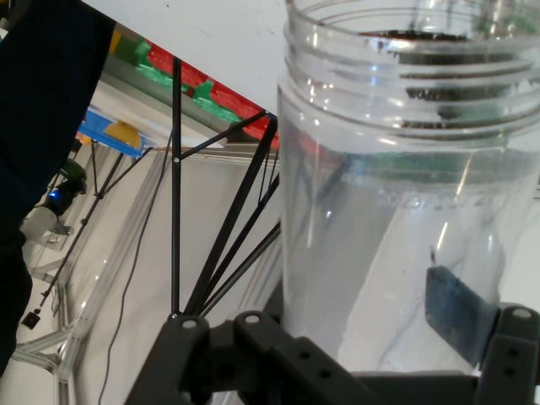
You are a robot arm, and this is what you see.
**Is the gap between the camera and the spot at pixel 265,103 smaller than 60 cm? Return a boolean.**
false

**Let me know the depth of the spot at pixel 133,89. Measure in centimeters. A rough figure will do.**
134 cm

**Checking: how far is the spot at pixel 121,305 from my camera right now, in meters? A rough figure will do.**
2.39 m

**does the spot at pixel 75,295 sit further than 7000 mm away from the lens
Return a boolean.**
false

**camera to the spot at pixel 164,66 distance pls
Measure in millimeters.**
1123 mm

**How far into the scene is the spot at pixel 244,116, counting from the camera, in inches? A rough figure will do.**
48 in

